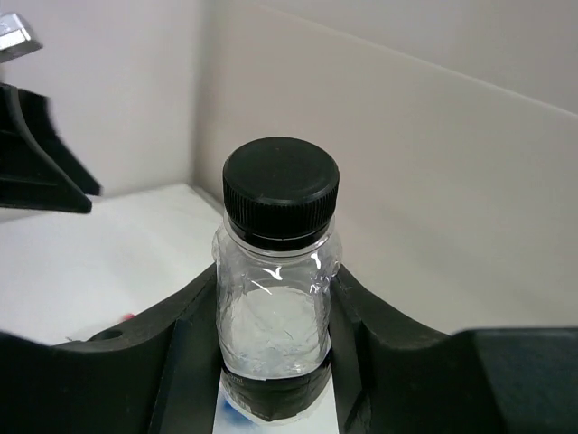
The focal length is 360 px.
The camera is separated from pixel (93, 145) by 85 cm.
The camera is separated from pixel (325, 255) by 11 cm.
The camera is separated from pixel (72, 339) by 59 cm.
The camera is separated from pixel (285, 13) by 74 cm.
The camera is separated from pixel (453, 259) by 63 cm.
